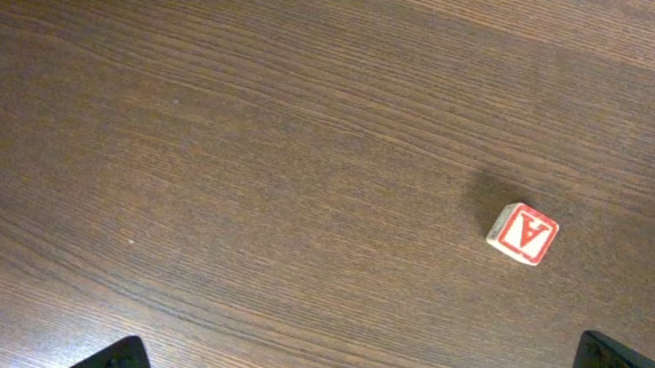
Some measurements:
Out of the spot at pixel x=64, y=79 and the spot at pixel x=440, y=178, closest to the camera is the spot at pixel x=440, y=178.
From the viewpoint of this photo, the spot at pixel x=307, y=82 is thirty-two centimetres away.
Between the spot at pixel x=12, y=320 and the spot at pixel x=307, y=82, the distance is twenty-eight centimetres.
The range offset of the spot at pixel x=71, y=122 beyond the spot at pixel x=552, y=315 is seven centimetres.
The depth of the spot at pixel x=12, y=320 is thirty-three centimetres.
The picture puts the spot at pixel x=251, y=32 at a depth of thirty-three centimetres.
